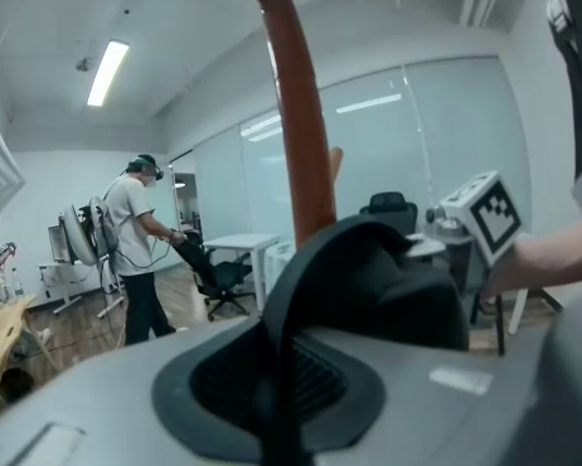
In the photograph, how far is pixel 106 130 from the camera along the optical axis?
2.258m

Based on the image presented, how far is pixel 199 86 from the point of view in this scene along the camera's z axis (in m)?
2.679

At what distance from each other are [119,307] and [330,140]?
357.8cm

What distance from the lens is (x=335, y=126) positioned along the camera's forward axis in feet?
6.506

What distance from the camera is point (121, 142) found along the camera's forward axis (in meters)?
2.556

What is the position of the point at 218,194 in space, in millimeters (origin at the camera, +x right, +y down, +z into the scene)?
(-1197, -647, 2964)

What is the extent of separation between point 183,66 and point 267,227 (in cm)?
286.0

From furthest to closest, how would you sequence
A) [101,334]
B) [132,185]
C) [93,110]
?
[93,110] > [101,334] > [132,185]

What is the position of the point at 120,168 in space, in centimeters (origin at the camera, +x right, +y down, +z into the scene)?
(-316.7, -123.6, 258.0)

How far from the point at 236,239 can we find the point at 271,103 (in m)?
1.897

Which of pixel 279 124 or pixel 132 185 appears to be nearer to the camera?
pixel 132 185

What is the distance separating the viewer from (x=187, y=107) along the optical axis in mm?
2918

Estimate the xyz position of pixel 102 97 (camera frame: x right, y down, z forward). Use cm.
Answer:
(-227.9, -173.2, 132.6)

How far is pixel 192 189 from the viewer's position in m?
3.695

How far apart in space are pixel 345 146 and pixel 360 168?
0.291 meters

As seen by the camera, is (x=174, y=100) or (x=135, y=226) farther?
(x=174, y=100)

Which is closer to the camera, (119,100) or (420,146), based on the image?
(420,146)

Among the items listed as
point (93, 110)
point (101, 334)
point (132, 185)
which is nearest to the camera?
point (132, 185)

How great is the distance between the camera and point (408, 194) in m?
1.812

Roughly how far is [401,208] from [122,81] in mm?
4182

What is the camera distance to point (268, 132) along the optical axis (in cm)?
233.9

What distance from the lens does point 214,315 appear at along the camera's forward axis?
1.948 meters

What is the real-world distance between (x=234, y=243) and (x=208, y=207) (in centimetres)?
136.5
